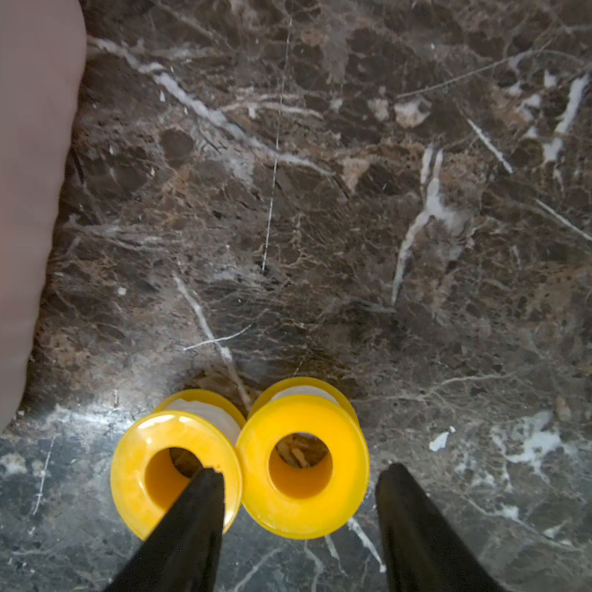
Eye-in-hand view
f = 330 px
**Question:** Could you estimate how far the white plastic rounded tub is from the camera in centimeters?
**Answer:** 11.0 cm

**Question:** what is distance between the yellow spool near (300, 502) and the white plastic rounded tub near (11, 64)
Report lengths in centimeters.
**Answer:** 18.4 cm

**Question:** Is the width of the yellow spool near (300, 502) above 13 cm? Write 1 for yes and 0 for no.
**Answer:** 0

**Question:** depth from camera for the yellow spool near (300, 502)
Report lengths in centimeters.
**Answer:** 14.1 cm

